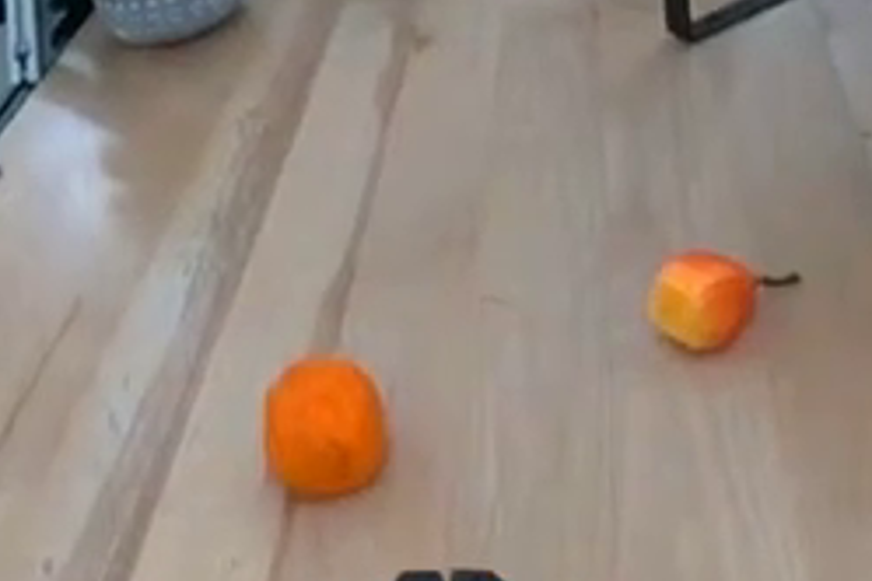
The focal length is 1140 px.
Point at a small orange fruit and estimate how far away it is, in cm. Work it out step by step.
Location: (320, 404)
Endpoints: (320, 357), (330, 493)
Size in the image = sqrt((330 - 320)**2 + (493 - 357)**2) = 136 px
Real size ~ 4.1 cm
Distance from the camera = focal length * real size / size in the image = 1140 * 4.1 / 136 = 34.4 cm
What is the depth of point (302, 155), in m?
0.515
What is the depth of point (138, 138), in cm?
57.7
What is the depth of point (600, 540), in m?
0.304
